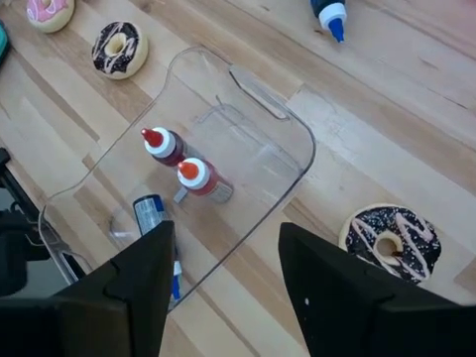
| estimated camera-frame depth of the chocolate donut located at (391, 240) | 30 cm |
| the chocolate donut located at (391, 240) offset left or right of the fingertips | right: 17 cm |
